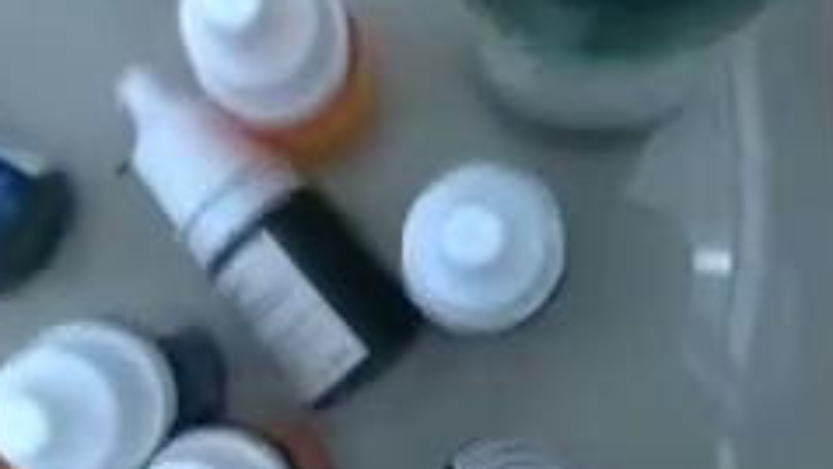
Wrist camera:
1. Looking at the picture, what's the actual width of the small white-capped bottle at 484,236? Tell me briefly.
The real-world width of the small white-capped bottle at 484,236 is close to 1.7 cm.
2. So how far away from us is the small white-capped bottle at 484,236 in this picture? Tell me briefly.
From the lens, the small white-capped bottle at 484,236 is about 11.4 cm away.
